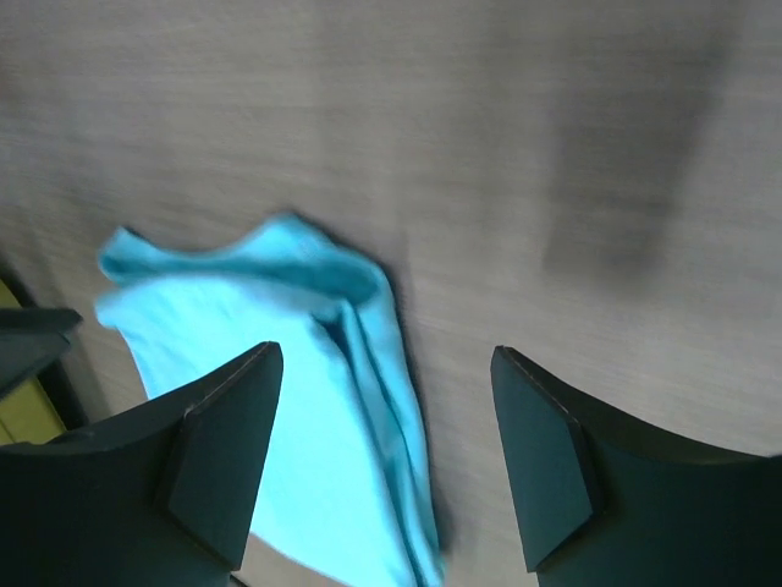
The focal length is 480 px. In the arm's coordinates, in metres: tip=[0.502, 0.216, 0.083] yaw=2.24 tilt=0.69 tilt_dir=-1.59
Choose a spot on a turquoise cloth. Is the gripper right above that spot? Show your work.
Turquoise cloth: pixel (343, 506)
Spot straight below the gripper: (463, 283)
Offset right in the image ≈ -0.045 m
Offset up in the image ≈ -0.131 m
Image right, in the arm's axes = (cos(yaw), sin(yaw)) = (cos(2.24), sin(2.24)) = (-0.620, 0.784)
Image up, in the arm's axes = (-sin(yaw), cos(yaw)) = (-0.784, -0.620)
Move = offset right * image right + offset up * image up = -0.045 * (-0.620, 0.784) + (-0.131) * (-0.784, -0.620) = (0.131, 0.046) m
New position = tip + move = (0.502, 0.216) + (0.131, 0.046) = (0.633, 0.262) m
Distance to move = sqrt(0.131^2 + 0.046^2) = 0.139 m
Lined up (within 0.02 m)? 0.139 >= 0.02, so no
